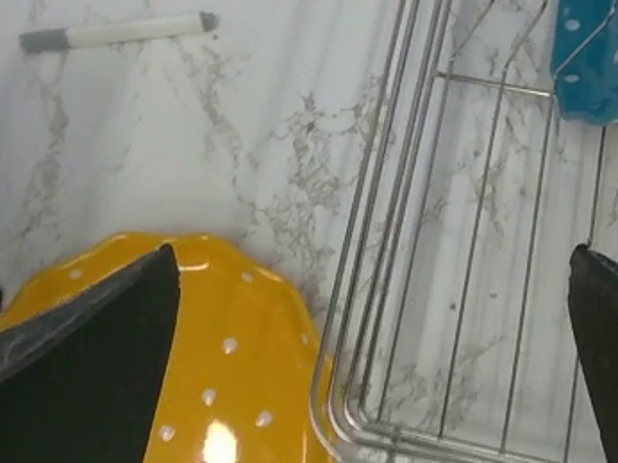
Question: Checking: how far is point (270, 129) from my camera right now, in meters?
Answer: I'd say 0.42 meters.

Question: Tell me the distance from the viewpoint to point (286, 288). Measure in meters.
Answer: 0.37 meters, roughly.

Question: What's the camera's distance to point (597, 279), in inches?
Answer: The depth is 5 inches.

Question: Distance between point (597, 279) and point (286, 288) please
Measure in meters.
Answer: ~0.25 meters

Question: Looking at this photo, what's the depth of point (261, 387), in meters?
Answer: Looks like 0.37 meters.

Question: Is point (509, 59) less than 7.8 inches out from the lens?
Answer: No

